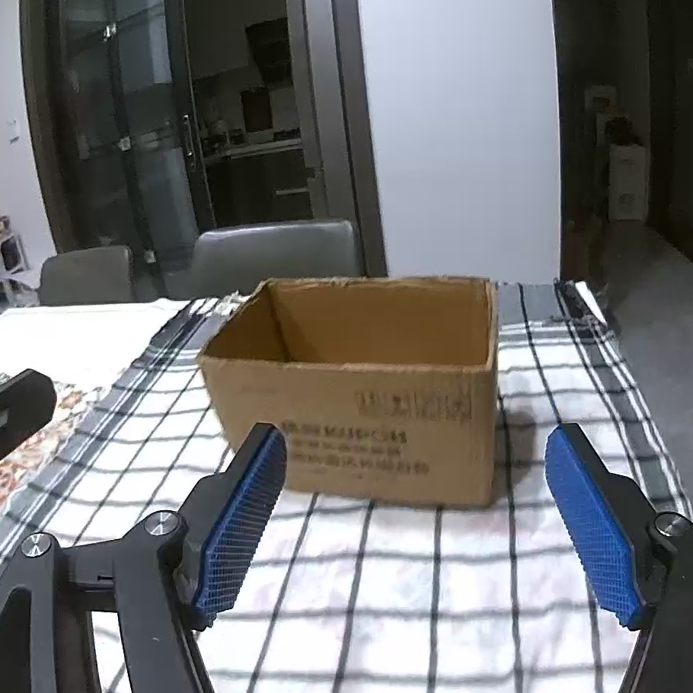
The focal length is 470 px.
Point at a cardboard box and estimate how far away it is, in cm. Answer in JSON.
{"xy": [377, 377], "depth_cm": 31.3}
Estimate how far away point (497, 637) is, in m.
0.257
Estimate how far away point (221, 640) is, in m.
0.258
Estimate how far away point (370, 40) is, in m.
1.274
